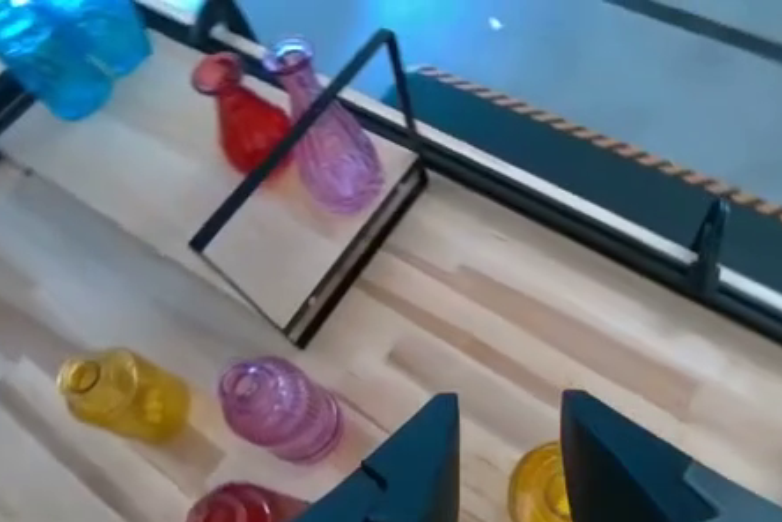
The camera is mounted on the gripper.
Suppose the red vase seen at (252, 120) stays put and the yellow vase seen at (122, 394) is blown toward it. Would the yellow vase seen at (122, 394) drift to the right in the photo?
Yes.

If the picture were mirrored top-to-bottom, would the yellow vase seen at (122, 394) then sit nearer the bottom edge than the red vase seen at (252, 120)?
No.

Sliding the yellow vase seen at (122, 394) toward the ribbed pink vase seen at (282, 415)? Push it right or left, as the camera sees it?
Right.

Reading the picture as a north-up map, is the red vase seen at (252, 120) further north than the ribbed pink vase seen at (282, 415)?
Yes.

